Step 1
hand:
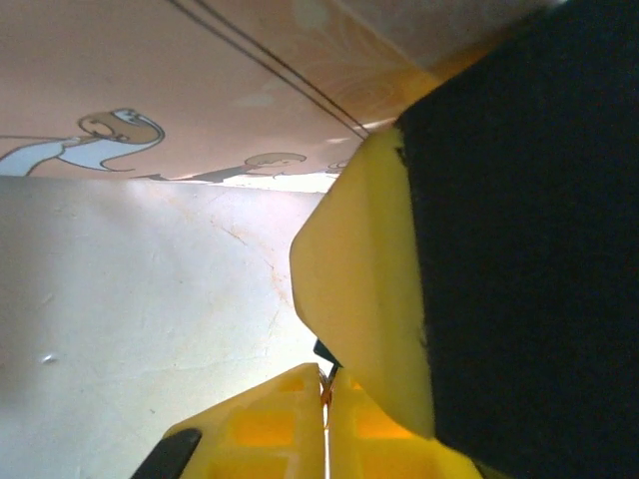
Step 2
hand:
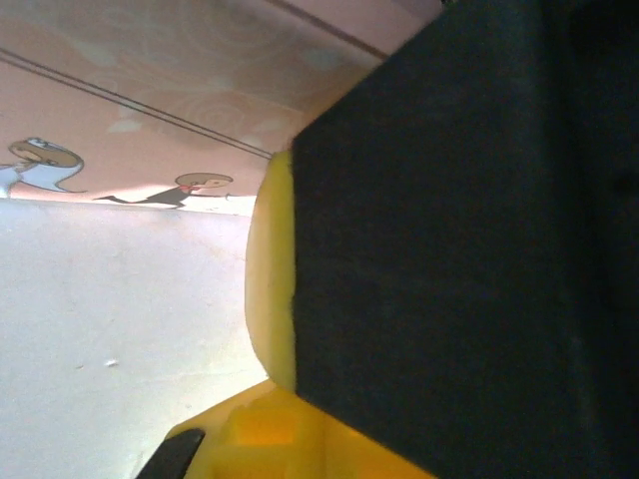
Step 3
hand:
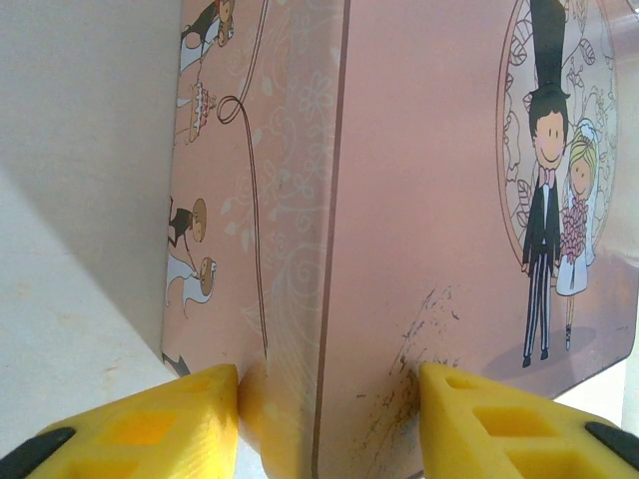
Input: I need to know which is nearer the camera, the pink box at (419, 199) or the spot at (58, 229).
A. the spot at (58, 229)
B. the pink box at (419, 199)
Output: B. the pink box at (419, 199)
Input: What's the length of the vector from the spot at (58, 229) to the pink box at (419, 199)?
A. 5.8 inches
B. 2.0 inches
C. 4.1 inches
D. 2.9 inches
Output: C. 4.1 inches
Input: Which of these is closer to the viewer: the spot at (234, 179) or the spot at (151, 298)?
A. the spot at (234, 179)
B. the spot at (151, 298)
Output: A. the spot at (234, 179)
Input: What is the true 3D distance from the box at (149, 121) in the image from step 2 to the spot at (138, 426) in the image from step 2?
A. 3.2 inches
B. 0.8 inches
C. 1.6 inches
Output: A. 3.2 inches
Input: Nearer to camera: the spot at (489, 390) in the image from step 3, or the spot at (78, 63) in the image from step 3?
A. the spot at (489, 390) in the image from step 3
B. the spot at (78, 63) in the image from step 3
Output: A. the spot at (489, 390) in the image from step 3
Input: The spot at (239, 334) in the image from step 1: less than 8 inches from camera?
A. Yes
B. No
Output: A. Yes
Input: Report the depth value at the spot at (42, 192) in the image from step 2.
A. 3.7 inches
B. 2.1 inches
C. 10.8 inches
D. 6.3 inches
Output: A. 3.7 inches
